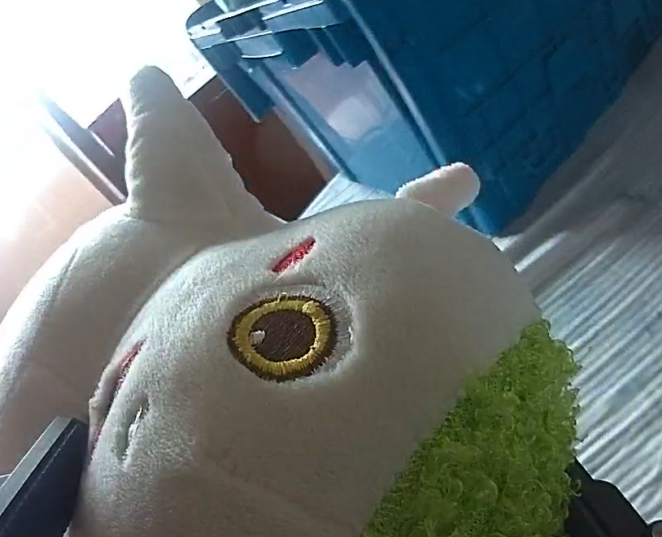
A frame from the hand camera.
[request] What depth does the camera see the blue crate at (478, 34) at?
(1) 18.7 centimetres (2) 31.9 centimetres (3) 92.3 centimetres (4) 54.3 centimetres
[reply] 2
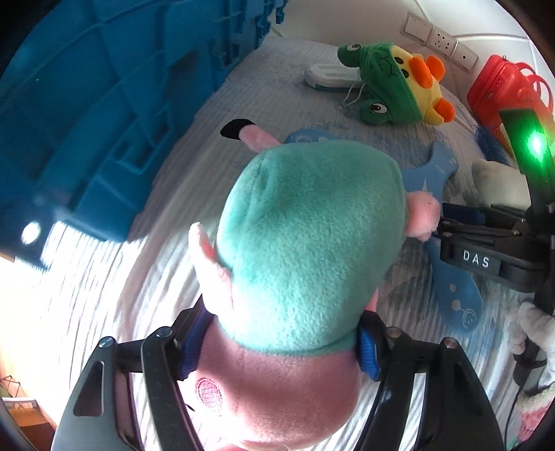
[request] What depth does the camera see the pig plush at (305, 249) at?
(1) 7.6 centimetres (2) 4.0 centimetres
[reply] 1
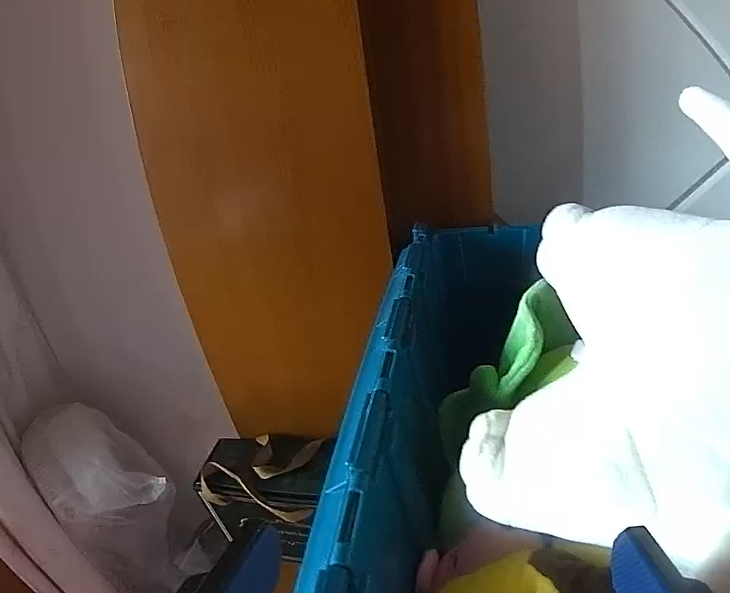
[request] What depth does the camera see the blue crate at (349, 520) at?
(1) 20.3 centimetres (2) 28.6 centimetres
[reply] 1
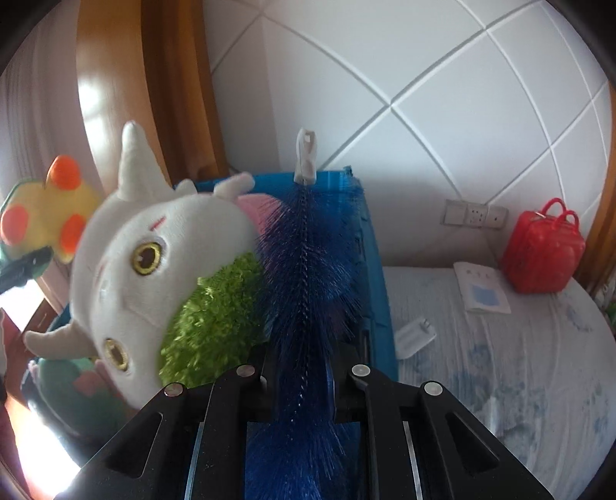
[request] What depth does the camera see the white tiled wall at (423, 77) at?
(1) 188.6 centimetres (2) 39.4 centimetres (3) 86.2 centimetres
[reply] 2
